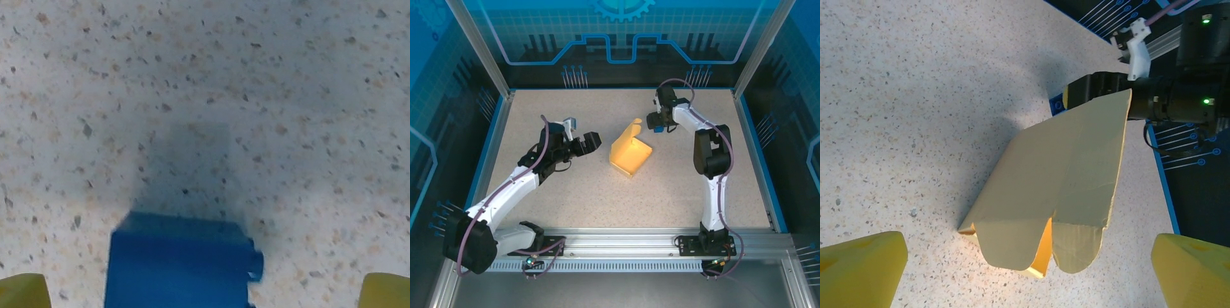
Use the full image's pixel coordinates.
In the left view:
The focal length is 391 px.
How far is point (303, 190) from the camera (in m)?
0.137
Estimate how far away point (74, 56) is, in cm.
13.5
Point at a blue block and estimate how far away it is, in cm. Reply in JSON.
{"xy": [175, 287], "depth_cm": 10.4}
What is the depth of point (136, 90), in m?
0.136
